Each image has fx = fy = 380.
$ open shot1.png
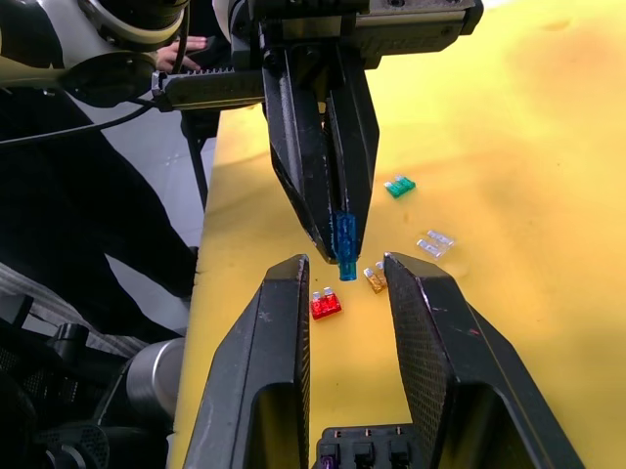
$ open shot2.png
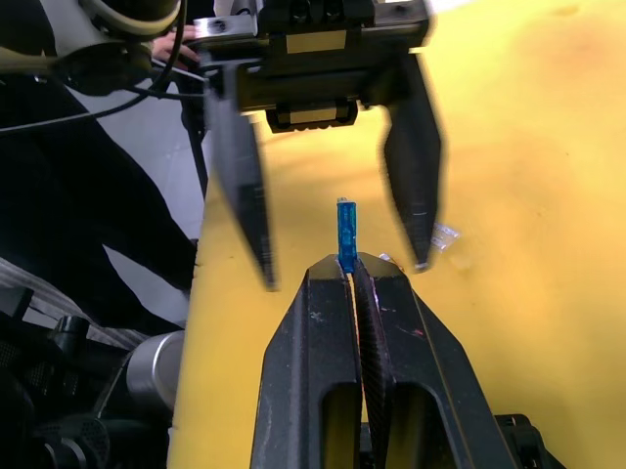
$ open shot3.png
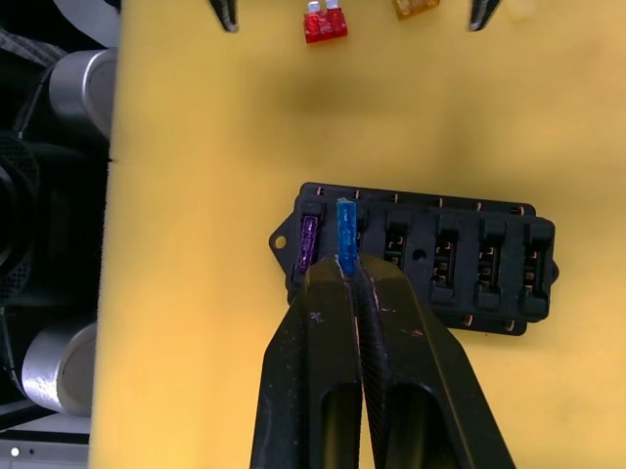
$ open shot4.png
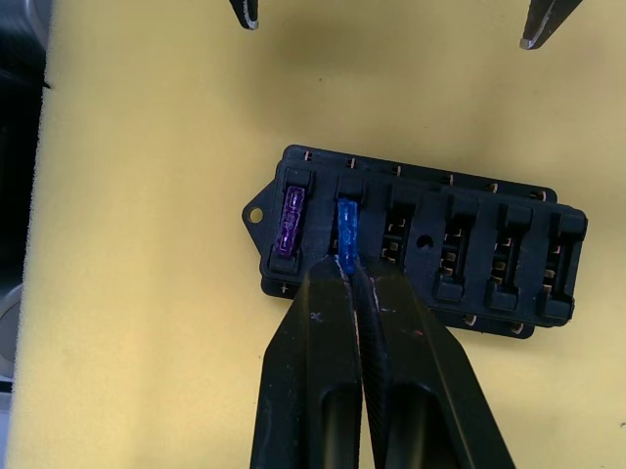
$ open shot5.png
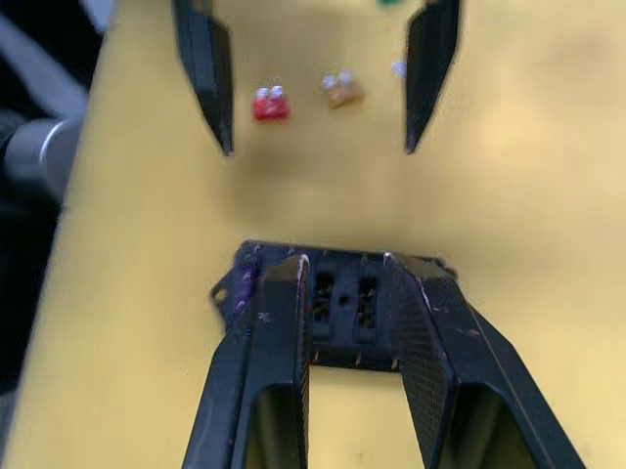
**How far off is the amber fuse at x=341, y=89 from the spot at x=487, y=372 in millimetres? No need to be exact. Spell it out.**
one hundred seventy-five millimetres

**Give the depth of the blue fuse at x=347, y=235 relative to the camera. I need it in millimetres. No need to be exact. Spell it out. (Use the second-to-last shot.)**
one hundred five millimetres

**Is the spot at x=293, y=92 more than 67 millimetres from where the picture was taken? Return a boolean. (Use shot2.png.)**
true

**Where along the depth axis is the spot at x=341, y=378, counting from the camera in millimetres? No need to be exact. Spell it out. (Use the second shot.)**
fifty-eight millimetres

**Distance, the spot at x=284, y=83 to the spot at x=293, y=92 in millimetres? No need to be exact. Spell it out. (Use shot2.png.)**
seven millimetres

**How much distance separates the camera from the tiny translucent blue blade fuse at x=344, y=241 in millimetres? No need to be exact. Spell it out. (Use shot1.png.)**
one hundred millimetres

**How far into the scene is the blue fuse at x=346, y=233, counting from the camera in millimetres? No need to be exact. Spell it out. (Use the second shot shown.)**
ninety-seven millimetres

